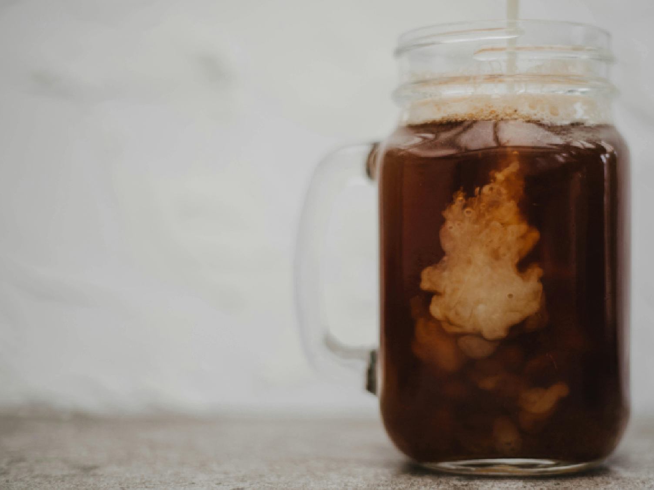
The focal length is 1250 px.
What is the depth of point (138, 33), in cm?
51.6
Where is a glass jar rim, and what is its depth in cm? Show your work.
Location: (515, 30)
Edges: (403, 33), (609, 38)
Size in the image = √((609 − 403)² + (38 − 33)²) = 206 px
Actual size ≈ 6.4 cm
Distance = focal length × actual size / size in the image = 1250 × 6.4 / 206 = 38.8 cm
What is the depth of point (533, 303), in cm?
36.5
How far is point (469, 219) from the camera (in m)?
0.367
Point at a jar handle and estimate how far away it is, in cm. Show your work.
Location: (311, 264)
Edges: (327, 376), (332, 151)
Size in the image = √((332 − 327)² + (376 − 151)²) = 225 px
Actual size ≈ 7.5 cm
Distance = focal length × actual size / size in the image = 1250 × 7.5 / 225 = 41.7 cm
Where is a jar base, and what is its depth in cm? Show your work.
Location: (509, 466)
Edges: (422, 466), (600, 463)
Size in the image = √((600 − 422)² + (466 − 463)²) = 178 px
Actual size ≈ 5.3 cm
Distance = focal length × actual size / size in the image = 1250 × 5.3 / 178 = 37.2 cm
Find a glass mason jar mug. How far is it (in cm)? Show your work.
Location: (491, 251)
Edges: (488, 471), (495, 21)
Size in the image = √((495 − 488)² + (471 − 21)²) = 450 px
Actual size ≈ 13.5 cm
Distance = focal length × actual size / size in the image = 1250 × 13.5 / 450 = 37.5 cm
